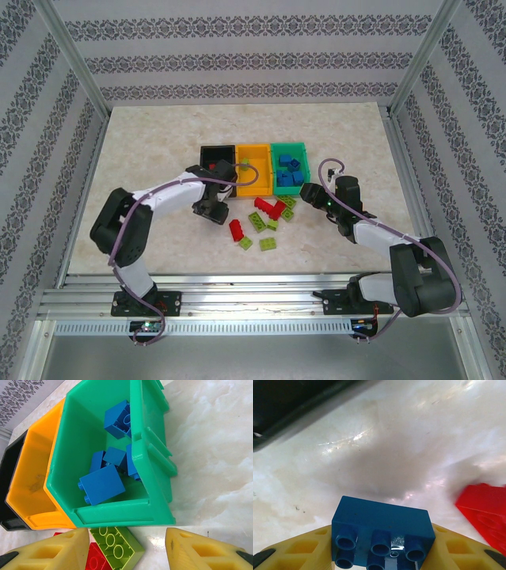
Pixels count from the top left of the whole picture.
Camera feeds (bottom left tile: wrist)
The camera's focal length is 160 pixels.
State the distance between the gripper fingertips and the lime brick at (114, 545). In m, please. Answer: 0.081 m
